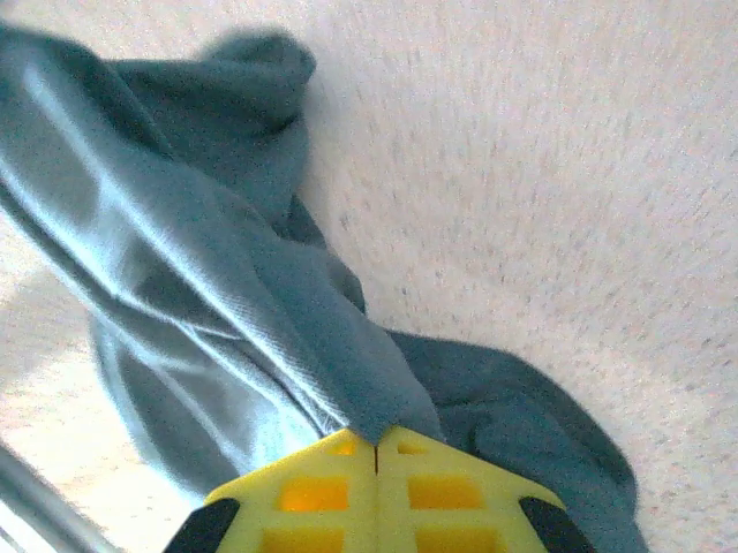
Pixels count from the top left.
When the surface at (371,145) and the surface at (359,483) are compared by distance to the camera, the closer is the surface at (359,483).
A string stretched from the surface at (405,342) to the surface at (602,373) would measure 12.8 centimetres.
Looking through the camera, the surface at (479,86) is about 35.3 centimetres away.
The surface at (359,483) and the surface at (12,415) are 40.0 centimetres apart.
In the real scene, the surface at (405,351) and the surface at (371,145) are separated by 16.5 centimetres, point to point.
